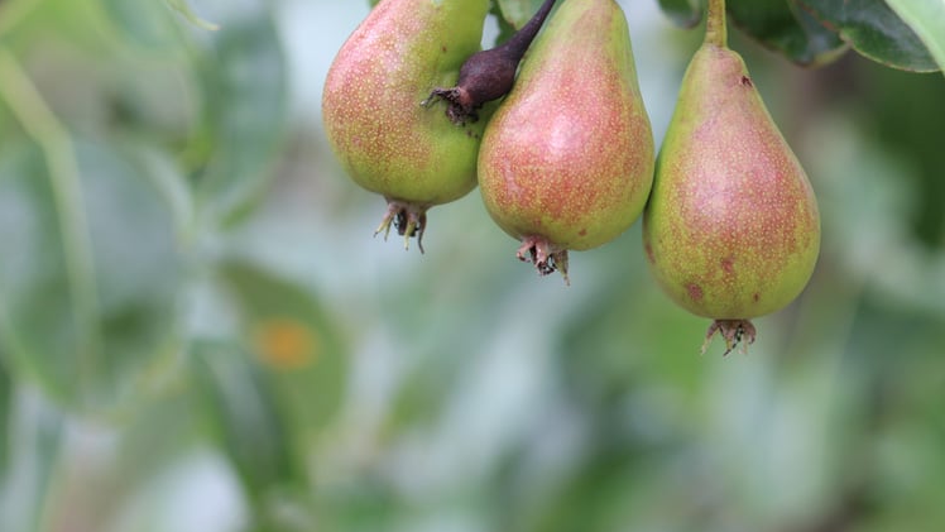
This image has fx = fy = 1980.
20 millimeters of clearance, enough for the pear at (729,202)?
Nope

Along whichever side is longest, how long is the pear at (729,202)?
67 millimeters

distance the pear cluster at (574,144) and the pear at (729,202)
36 millimeters

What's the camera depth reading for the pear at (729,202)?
433 millimeters

